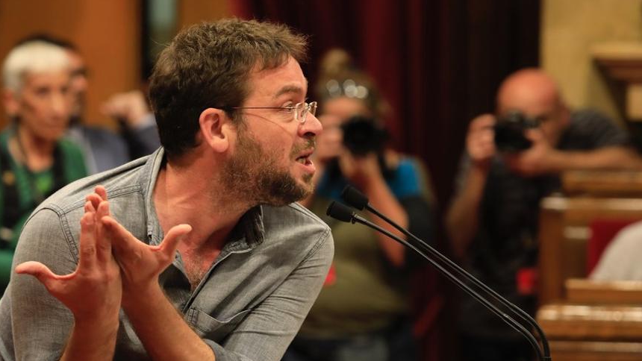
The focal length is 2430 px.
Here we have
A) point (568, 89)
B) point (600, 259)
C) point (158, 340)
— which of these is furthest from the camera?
point (568, 89)

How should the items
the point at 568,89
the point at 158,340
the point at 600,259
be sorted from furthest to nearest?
1. the point at 568,89
2. the point at 600,259
3. the point at 158,340

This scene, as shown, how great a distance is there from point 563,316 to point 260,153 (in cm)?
208

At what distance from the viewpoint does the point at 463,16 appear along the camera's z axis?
1013 cm

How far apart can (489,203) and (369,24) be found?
7.33 feet

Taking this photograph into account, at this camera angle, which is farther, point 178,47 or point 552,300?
point 552,300

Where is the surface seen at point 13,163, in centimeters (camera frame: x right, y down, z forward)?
(-95, -5, 753)

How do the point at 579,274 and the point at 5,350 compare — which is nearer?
the point at 5,350

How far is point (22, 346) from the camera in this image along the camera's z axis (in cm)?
366

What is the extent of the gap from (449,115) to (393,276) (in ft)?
9.10

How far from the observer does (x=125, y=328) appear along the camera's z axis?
12.3ft

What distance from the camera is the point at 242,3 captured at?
10409 millimetres

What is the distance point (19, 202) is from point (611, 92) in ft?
11.7

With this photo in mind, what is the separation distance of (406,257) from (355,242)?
16cm

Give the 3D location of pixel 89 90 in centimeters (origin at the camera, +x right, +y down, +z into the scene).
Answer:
(-105, -41, 1101)

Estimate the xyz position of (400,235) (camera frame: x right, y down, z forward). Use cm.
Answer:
(24, 17, 737)

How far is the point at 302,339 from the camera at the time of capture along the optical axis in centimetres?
727

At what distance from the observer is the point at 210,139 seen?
12.9 feet

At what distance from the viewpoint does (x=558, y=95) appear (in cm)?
854

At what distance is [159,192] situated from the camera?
4.03 meters

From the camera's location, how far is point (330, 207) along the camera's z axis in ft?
12.9

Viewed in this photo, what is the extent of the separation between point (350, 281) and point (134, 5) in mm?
3840

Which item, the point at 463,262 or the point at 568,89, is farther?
the point at 568,89
